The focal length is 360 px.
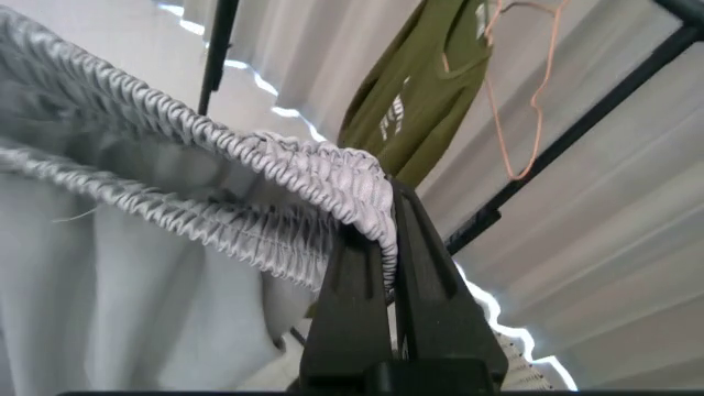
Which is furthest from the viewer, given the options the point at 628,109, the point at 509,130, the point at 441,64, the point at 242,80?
the point at 242,80

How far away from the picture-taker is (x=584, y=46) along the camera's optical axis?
98.7 centimetres

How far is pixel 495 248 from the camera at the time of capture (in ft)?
4.702

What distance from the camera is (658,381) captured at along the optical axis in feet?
4.160

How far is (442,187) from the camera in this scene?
1.421 metres

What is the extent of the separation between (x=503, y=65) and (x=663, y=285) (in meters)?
0.871

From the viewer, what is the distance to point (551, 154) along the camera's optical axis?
0.562 meters

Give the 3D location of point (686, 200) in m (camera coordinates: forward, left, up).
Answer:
(1.010, -0.970, -0.007)

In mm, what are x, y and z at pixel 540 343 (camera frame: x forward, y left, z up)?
(1459, -790, -601)

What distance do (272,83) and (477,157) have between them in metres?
1.073

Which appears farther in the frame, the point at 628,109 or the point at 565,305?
the point at 565,305

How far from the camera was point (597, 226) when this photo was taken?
3.866ft

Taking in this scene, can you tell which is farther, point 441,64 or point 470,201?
point 470,201

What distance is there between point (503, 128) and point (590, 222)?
16.98 inches

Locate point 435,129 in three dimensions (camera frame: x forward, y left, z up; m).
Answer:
(0.496, -0.119, 0.096)

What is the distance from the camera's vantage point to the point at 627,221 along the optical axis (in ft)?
3.672

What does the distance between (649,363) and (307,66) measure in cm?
175.8

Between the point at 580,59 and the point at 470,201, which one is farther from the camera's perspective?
the point at 470,201

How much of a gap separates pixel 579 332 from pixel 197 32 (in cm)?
221.0

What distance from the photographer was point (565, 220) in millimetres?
1229

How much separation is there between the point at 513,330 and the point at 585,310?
0.310 m

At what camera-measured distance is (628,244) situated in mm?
1137

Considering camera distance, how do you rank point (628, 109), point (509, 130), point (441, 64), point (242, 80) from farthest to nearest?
point (242, 80)
point (509, 130)
point (628, 109)
point (441, 64)
